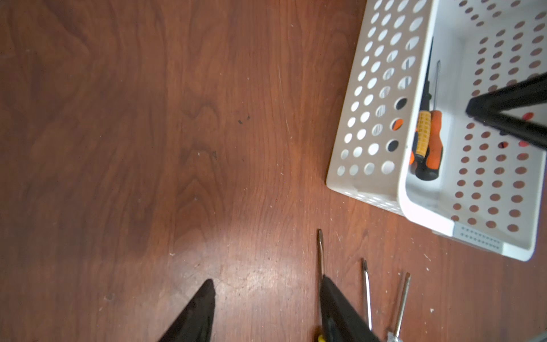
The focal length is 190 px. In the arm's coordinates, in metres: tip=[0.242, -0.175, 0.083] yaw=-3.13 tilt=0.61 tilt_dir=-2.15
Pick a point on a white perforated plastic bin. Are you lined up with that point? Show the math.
White perforated plastic bin: pixel (479, 204)
Spot straight below the gripper: (236, 241)
Error right in the image ≈ 0.281 m
Error up in the image ≈ 0.021 m
Image right, in the arm's axes = (cos(yaw), sin(yaw)) = (cos(-3.13), sin(-3.13)) = (-1.000, -0.012)
Image up, in the arm's axes = (-sin(yaw), cos(yaw)) = (0.012, -1.000)
Move = error right · image right + error up · image up = 0.281 · (-1.000, -0.012) + 0.021 · (0.012, -1.000) = (-0.281, -0.024) m
Target = tip + move = (0.242, -0.175) + (-0.281, -0.024) = (-0.039, -0.199) m
Length of the move = √((-0.281)² + (-0.024)²) = 0.282 m
Lined up (within 0.02 m)? 0.282 ≥ 0.02, so no
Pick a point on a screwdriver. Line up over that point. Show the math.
Screwdriver: pixel (428, 168)
Spot straight below the gripper: (236, 241)
Error right in the image ≈ 0.219 m
Error up in the image ≈ 0.061 m
Image right, in the arm's axes = (cos(yaw), sin(yaw)) = (cos(-3.13), sin(-3.13)) = (-1.000, -0.012)
Image up, in the arm's axes = (-sin(yaw), cos(yaw)) = (0.012, -1.000)
Move = error right · image right + error up · image up = 0.219 · (-1.000, -0.012) + 0.061 · (0.012, -1.000) = (-0.218, -0.064) m
Target = tip + move = (0.242, -0.175) + (-0.218, -0.064) = (0.024, -0.239) m
Length of the move = √((-0.218)² + (-0.064)²) = 0.227 m
Lined up before moving (within 0.02 m)? 0.227 ≥ 0.02, so no
